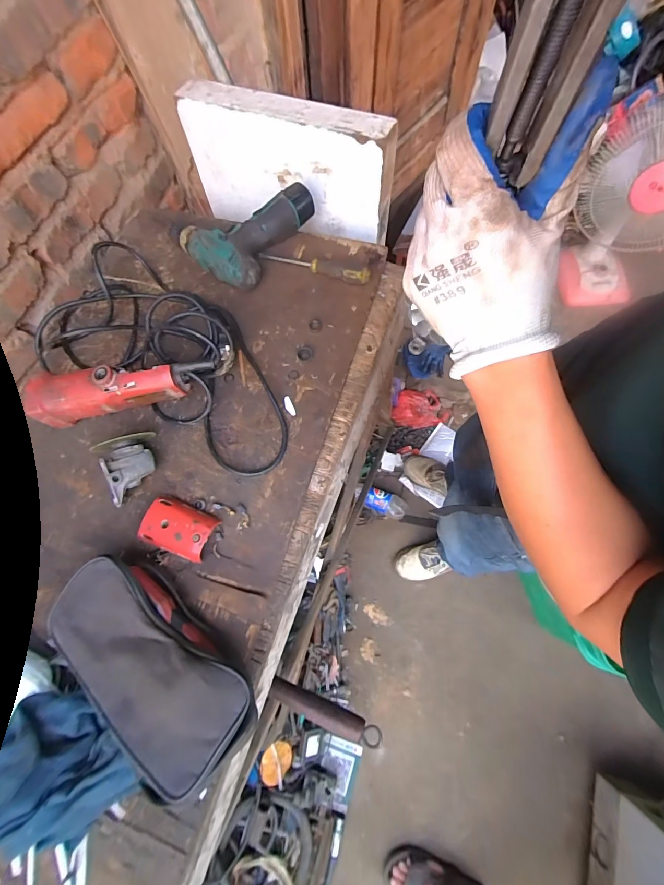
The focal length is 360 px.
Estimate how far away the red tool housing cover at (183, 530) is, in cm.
46.0
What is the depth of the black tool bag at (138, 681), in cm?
39.2
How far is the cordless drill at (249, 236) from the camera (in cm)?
59.7
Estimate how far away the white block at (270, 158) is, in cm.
63.4
